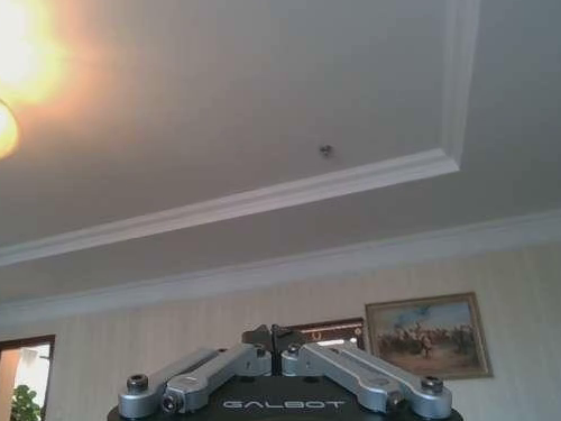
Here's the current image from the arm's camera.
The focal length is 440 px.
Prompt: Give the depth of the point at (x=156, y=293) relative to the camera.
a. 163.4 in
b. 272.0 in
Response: a

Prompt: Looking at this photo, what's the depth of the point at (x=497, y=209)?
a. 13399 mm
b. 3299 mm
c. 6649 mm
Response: b

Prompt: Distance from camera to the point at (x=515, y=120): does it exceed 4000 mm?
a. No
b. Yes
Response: a

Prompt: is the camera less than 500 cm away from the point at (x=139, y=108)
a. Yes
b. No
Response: a

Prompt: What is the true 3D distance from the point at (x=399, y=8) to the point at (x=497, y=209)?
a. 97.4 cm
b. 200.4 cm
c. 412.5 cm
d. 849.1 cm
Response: b

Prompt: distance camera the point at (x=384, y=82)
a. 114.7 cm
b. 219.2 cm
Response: b

